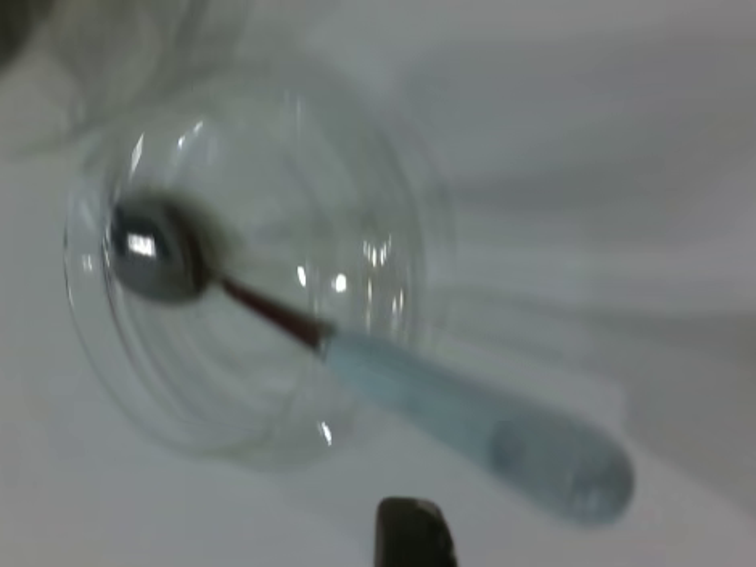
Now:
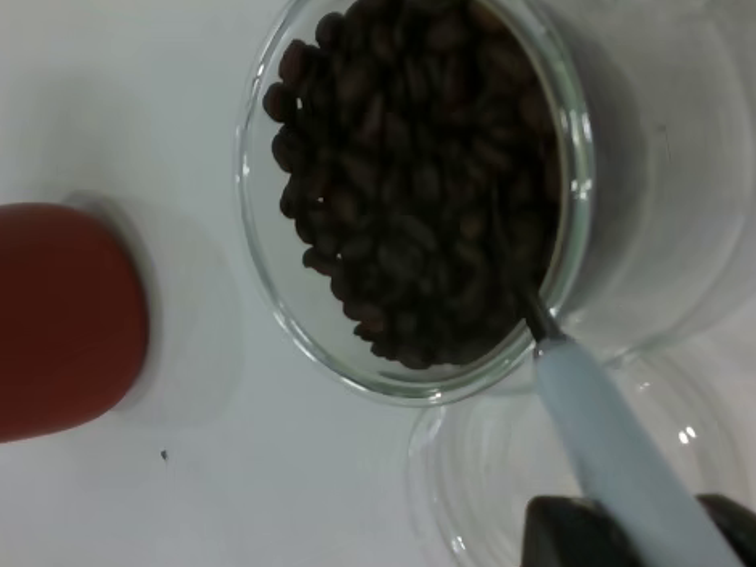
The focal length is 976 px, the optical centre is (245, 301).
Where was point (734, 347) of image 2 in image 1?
[272, 50]
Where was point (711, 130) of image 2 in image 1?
out of view
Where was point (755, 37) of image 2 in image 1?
out of view
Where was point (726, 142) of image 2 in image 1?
out of view
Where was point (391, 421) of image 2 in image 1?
[59, 322]
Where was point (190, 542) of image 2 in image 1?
out of view
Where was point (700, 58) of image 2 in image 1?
out of view
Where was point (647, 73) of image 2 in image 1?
out of view
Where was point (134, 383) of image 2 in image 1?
out of view
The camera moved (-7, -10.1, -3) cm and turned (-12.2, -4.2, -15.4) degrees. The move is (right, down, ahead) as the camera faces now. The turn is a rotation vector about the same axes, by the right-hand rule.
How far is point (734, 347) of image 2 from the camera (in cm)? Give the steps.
In image 1: (272, 50)
Lens distortion: small
With the camera's turn undone = (272, 50) rotated by (12.2, 4.2, 15.4) degrees = (450, -160)
Parallax in y = -160 - 347 = -507 px
Pixels from centre = -160 - 301 = -461 px
Depth = (focal length * move down - pixels from centre * move ahead) / parallax = (976 * (-10.1) - (-461) * (-3)) / (-507) = (-9857.6 - 1383) / (-507) = -11240.6 / (-507) = 22.2 cm
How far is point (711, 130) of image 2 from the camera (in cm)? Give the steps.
In image 1: out of view, so can't triangulate
Estimated depth ~ 21.8 cm
